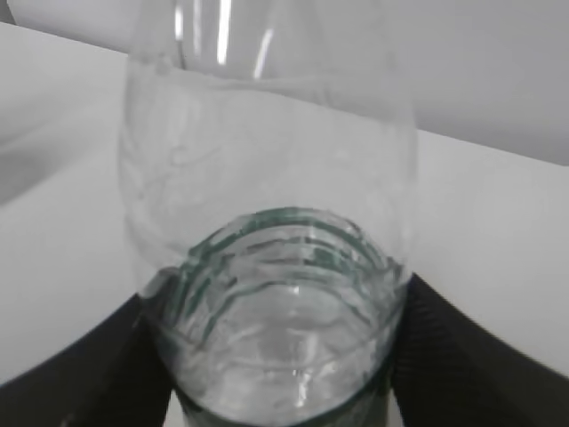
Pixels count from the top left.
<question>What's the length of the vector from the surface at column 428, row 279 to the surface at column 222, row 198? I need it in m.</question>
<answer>The distance is about 0.144 m.</answer>
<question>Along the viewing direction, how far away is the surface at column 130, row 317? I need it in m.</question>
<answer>0.090 m, roughly.</answer>
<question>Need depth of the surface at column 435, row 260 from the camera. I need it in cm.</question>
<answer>The surface at column 435, row 260 sits about 23.4 cm away.</answer>
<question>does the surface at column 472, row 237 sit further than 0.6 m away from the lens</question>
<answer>No</answer>
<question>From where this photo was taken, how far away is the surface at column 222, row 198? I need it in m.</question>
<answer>0.300 m or so.</answer>
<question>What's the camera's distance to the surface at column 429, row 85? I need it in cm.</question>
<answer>33.5 cm, roughly.</answer>
